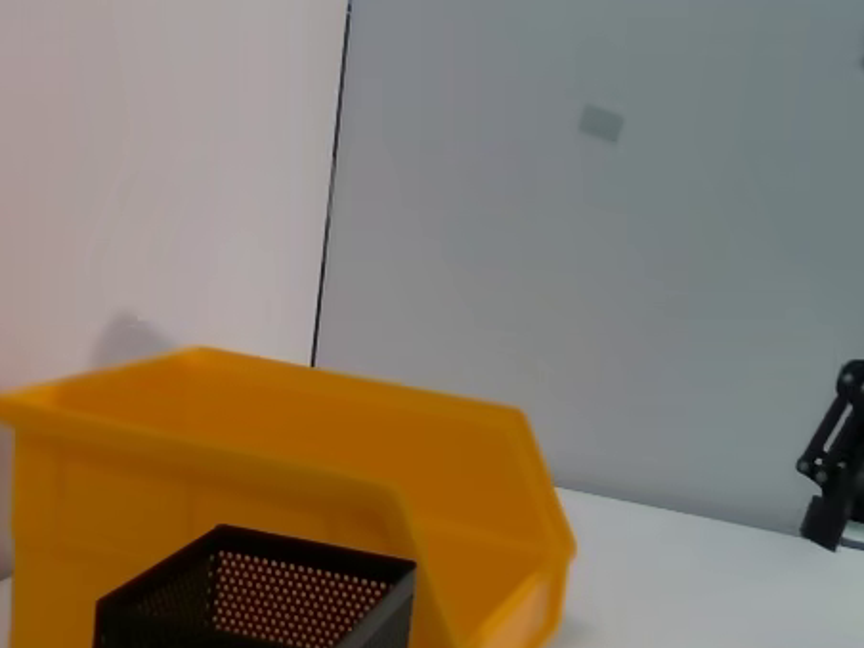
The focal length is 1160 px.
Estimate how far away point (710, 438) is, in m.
0.825
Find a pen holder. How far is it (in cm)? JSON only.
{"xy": [251, 616], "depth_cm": 39.6}
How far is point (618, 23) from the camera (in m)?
0.819
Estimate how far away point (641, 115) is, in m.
0.819
